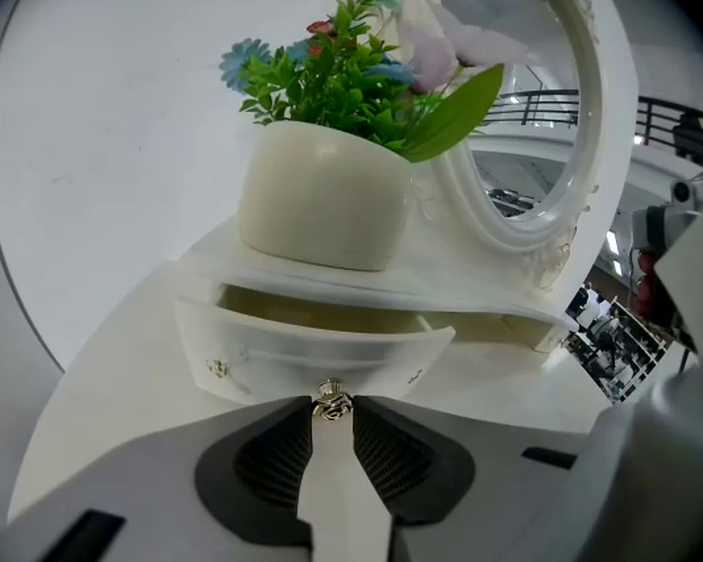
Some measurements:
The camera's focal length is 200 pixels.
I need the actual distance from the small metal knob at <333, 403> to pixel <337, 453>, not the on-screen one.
about 4.8 cm
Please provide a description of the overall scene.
A gripper with dark ridged fingertips is positioned at the knob of an open drawer in a white vanity-style piece of furniture. A cream pot of colourful flowers and foliage stands above the drawer, beside an oval mirror with an ornate frame. A large indoor space with a curved railing and cluttered shelving is visible in the background.
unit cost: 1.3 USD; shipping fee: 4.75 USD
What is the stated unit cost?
1.3 USD
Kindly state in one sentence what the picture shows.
The picture shows a gripper at the knob of an open drawer in a white dressing table that has a potted floral arrangement and an oval mirror.
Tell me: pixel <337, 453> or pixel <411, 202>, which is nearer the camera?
pixel <337, 453>
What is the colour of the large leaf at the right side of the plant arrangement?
The large leaf is green.
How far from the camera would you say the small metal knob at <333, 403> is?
about 9.9 cm
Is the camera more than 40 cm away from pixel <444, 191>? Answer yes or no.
no
